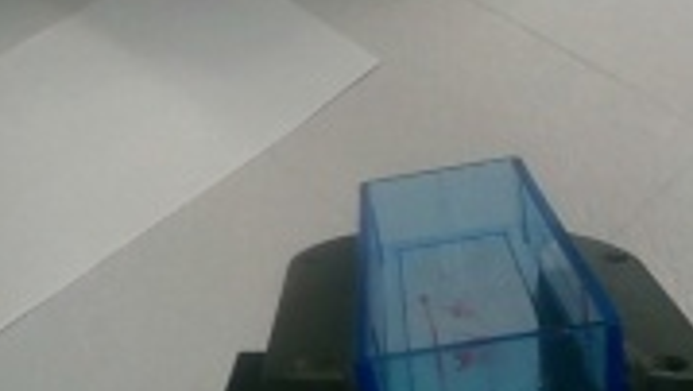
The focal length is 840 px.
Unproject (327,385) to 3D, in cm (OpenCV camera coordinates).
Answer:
(-0.2, 1.8, 7.7)

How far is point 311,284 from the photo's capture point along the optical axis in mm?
97

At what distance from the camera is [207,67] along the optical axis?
11.09 inches

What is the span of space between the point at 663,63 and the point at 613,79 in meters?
0.02

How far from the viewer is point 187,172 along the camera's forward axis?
0.25m

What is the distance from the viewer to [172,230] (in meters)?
0.24

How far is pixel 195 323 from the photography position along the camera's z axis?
219 millimetres

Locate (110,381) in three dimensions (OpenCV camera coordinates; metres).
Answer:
(-0.060, 0.047, 0.212)

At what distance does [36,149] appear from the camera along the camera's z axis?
26.7 centimetres

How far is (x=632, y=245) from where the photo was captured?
0.713 feet

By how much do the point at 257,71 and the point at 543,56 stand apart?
9.2 centimetres

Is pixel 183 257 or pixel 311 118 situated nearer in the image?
pixel 183 257

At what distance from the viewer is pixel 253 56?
283 mm

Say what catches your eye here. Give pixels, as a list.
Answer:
- removed blue cap (478, 307)

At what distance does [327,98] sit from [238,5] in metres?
0.06

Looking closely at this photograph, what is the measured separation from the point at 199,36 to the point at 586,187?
0.14 metres

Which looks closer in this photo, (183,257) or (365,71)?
(183,257)

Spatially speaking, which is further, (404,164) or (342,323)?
(404,164)
